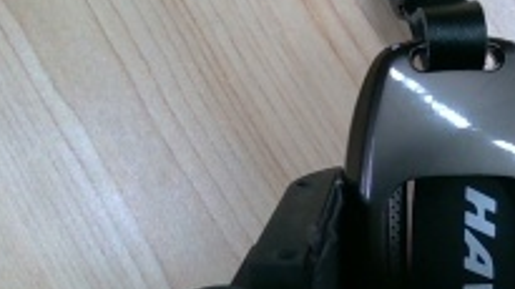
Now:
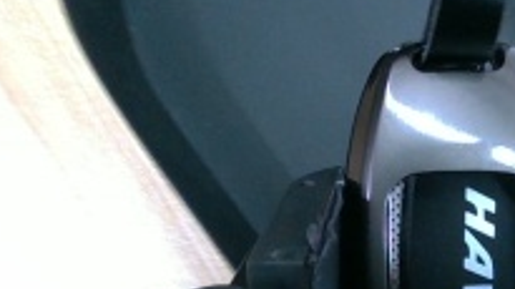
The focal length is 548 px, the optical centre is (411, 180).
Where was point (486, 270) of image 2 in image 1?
moved
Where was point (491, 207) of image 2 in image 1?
moved
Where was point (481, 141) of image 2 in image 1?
moved
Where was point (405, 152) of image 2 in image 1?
moved
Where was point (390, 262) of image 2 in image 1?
moved
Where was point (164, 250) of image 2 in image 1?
out of view
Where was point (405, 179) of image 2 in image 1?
moved
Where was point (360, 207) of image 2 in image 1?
on the gripper
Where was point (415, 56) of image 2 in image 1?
on the gripper
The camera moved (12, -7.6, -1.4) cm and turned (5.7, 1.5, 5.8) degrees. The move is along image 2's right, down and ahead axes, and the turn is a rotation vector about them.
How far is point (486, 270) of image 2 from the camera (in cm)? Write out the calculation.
Match in image 1: it moved, so can't triangulate
Depth ≈ 8.3 cm
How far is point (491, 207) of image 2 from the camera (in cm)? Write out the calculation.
Match in image 1: it moved, so can't triangulate
Depth ≈ 8.4 cm
